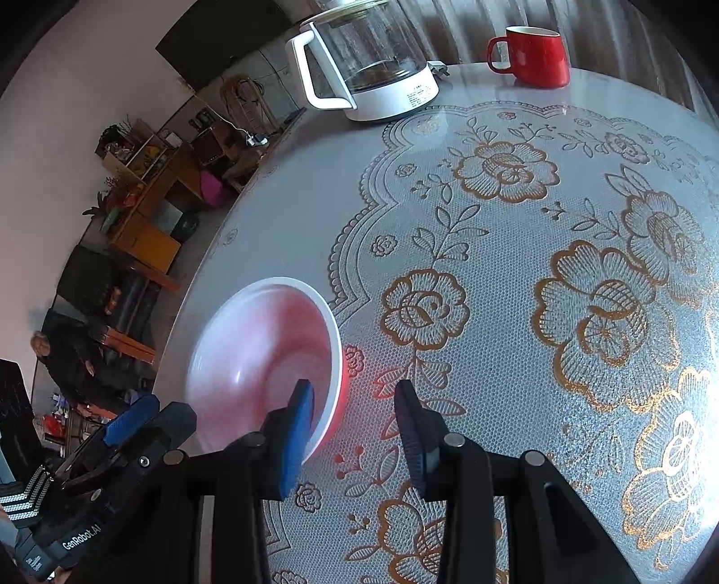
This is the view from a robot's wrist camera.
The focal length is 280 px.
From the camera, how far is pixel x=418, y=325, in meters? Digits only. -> 0.164
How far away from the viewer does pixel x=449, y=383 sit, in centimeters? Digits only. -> 14.2
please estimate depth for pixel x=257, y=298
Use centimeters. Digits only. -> 16.3
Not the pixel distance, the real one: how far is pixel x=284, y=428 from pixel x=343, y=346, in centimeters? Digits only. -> 10.0
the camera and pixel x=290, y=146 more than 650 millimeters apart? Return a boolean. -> False
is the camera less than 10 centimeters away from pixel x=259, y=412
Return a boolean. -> False
